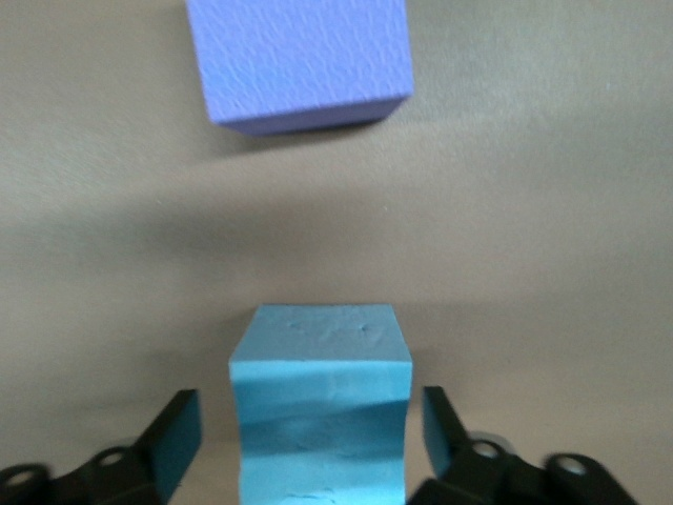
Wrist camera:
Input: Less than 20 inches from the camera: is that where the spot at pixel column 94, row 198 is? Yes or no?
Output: yes
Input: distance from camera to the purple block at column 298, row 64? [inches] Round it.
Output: 4 inches
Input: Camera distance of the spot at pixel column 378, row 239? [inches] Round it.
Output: 7 inches
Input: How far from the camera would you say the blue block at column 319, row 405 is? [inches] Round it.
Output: 5 inches
